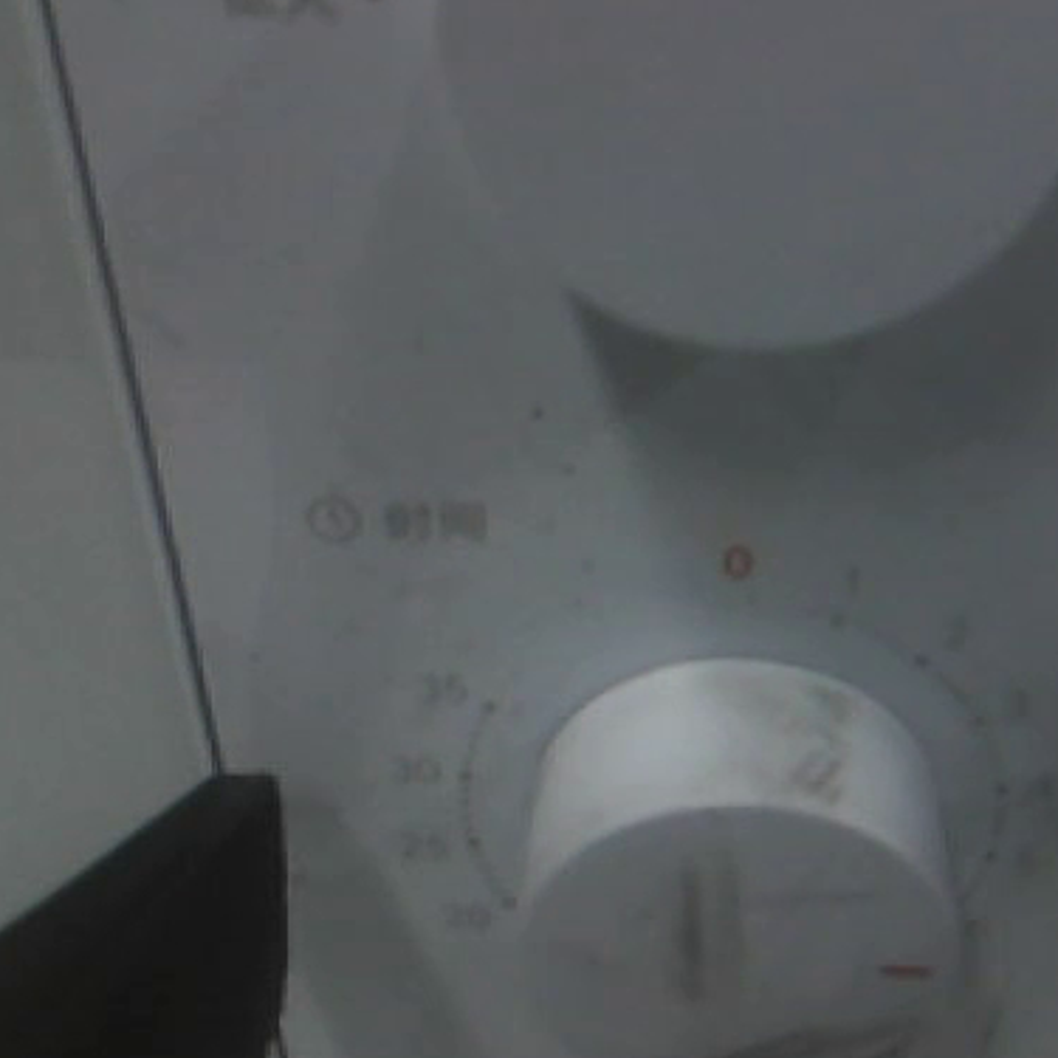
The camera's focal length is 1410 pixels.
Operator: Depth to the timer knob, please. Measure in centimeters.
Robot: 11.2
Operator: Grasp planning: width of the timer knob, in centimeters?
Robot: 3.5
